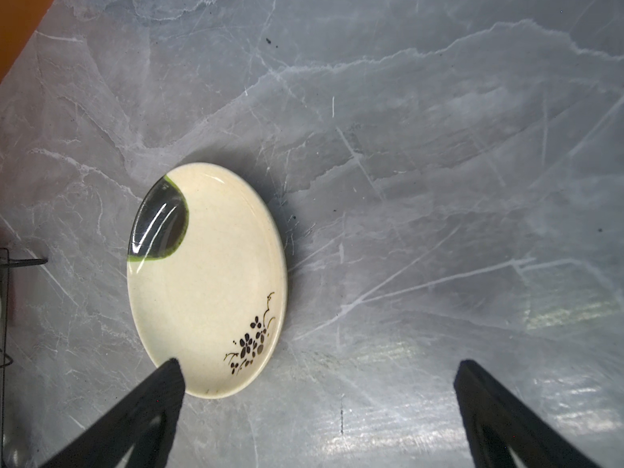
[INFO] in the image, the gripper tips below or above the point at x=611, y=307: below
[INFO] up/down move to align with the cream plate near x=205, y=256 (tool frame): 2.8 cm down
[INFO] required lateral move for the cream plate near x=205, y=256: left
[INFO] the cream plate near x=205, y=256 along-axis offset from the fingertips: 11.1 cm
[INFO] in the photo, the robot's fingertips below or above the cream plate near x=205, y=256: below
